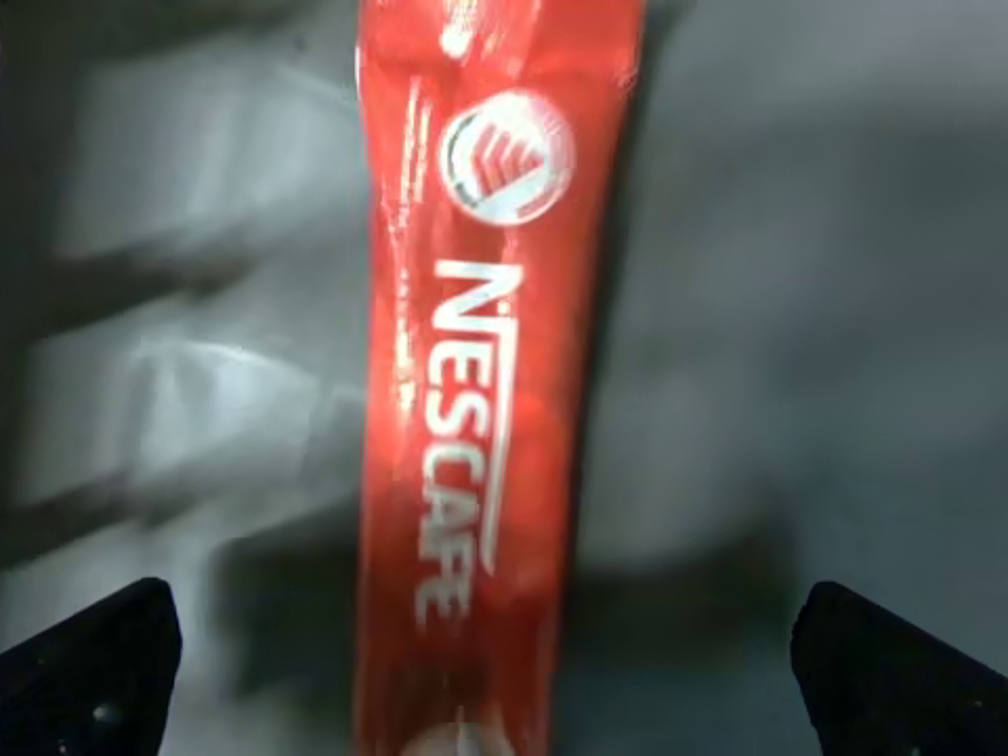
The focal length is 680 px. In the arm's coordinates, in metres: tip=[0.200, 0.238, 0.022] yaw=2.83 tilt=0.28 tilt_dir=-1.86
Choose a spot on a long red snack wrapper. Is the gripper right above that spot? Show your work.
Long red snack wrapper: pixel (498, 76)
Going straight down, the gripper lands at: (475, 620)
Error right in the image ~ 0.003 m
Error up in the image ~ 0.070 m
Image right, in the arm's axes = (cos(yaw), sin(yaw)) = (cos(2.83), sin(2.83)) = (-0.952, 0.307)
Image up, in the arm's axes = (-sin(yaw), cos(yaw)) = (-0.307, -0.952)
Move = error right * image right + error up * image up = 0.003 * (-0.952, 0.307) + 0.070 * (-0.307, -0.952) = (-0.024, -0.066) m
Target = tip + move = (0.200, 0.238) + (-0.024, -0.066) = (0.176, 0.172) m
Length of the move = sqrt((-0.024)**2 + (-0.066)**2) = 0.070 m
Lined up (within 0.02 m)? 0.070 >= 0.02, so no
